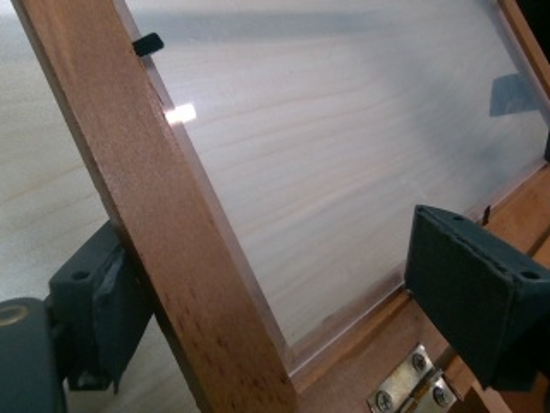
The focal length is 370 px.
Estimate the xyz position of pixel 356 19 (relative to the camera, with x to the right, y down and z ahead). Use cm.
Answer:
(6.2, -14.2, 28.9)

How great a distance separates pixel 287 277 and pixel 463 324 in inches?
3.09

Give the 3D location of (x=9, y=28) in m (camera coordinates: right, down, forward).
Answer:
(-0.106, -0.071, 0.139)

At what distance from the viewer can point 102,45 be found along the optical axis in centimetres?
7.3

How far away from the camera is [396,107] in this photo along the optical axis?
0.842ft

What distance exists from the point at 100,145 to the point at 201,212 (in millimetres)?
24

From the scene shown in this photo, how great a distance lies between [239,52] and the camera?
0.665ft

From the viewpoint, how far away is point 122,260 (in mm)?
69

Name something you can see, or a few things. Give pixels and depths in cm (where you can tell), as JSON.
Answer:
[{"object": "clear pane", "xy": [329, 155]}, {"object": "hinge", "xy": [409, 386], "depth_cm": 8.4}]

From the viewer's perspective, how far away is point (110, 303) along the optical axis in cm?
6.6

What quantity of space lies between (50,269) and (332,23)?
24.5cm

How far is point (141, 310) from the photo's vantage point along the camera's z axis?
77 millimetres

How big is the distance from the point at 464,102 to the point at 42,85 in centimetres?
30.3

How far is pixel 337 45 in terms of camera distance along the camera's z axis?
0.843ft

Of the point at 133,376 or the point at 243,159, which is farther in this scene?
the point at 243,159

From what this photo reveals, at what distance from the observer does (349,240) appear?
17.8 centimetres

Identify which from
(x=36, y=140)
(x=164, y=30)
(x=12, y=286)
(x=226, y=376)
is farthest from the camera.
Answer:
(x=164, y=30)

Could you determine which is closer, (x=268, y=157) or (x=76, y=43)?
(x=76, y=43)
